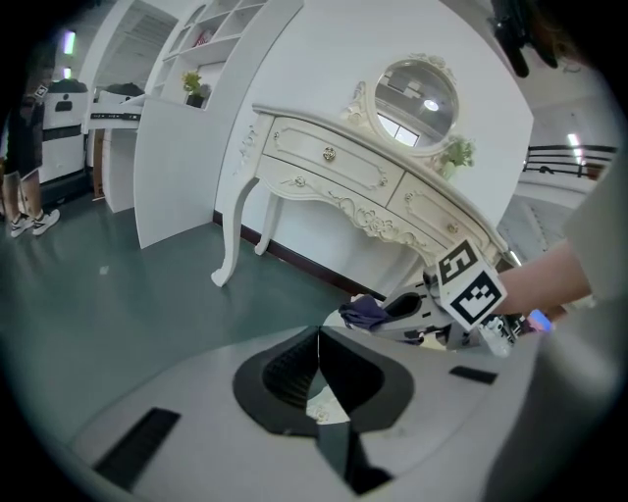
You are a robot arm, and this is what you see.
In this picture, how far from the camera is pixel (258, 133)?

Roughly 36.0 cm from the viewpoint.

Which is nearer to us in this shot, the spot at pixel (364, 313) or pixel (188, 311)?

That's the spot at pixel (364, 313).

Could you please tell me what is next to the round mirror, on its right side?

A green leafy plant is next to the round mirror on its right side.

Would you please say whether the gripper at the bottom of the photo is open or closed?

It looks closed.

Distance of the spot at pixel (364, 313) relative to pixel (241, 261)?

Looks like 82.6 cm.

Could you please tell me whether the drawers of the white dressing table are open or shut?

The drawers of the white dressing table are shut.

